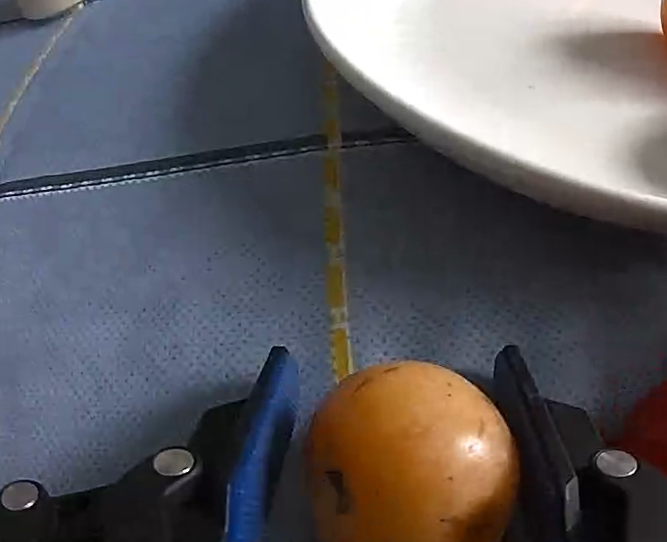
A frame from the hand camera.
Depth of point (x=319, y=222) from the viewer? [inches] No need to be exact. 6 inches
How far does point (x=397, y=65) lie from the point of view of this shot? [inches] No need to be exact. 7 inches
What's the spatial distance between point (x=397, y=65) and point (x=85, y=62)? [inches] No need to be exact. 6 inches
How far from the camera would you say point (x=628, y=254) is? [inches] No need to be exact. 6 inches
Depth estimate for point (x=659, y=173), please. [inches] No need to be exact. 6 inches
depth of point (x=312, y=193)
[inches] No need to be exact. 7 inches
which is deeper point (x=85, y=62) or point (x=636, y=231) point (x=85, y=62)
